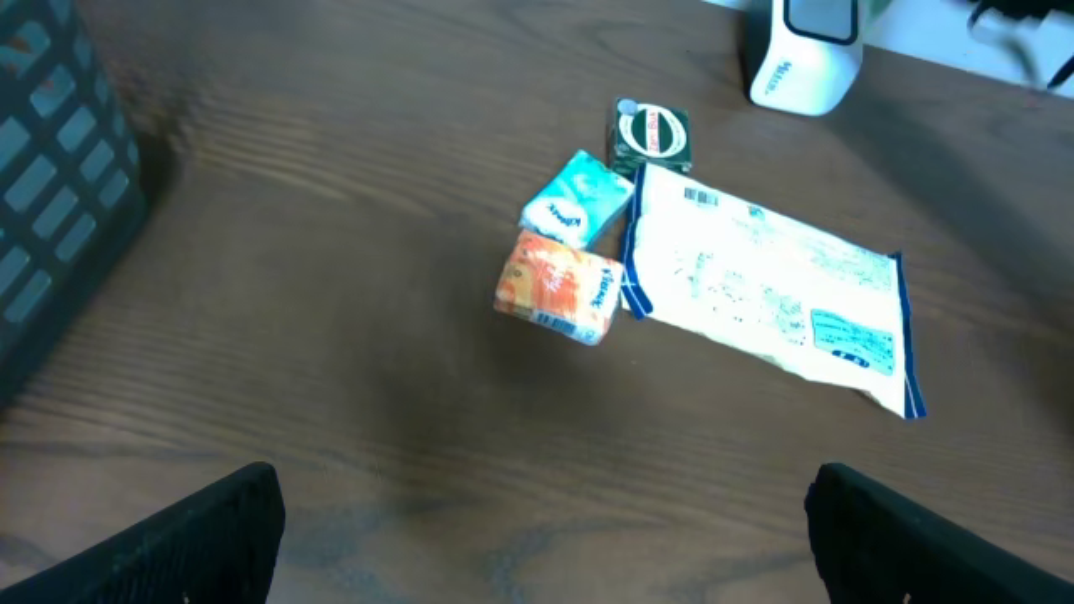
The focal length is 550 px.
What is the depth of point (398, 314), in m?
0.346
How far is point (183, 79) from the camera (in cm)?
39.8
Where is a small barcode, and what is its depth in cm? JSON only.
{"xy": [698, 195], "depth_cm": 38.4}
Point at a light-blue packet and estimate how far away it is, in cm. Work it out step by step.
Pixel: (573, 210)
Edge pixels: (550, 182), (603, 229)
Span in pixels = √((603 - 550)² + (229 - 182)²) = 71 px
True span ≈ 4.9 cm
Distance = focal length × true span / span in pixels = 550 × 4.9 / 71 = 38.0 cm
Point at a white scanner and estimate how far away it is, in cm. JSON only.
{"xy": [802, 32], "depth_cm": 46.5}
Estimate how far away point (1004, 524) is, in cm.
36.0
